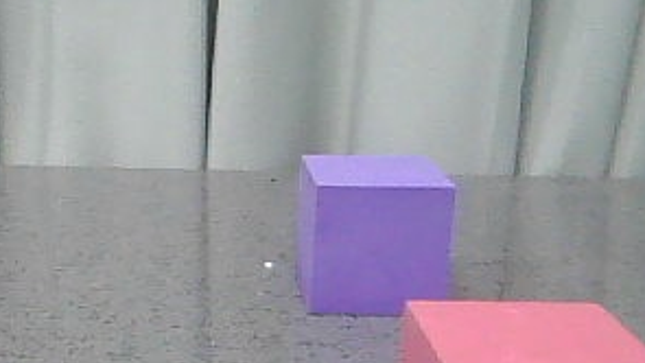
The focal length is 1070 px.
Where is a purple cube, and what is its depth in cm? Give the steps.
Pixel: (372, 213)
Edges: (376, 156), (376, 313)
Apparent size = 313 - 156 = 157 px
Physical size ≈ 7.2 cm
Depth = focal length × physical size / apparent size = 1070 × 7.2 / 157 = 49.1 cm
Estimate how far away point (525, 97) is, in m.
0.709
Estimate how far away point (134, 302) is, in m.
0.487
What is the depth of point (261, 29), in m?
0.687
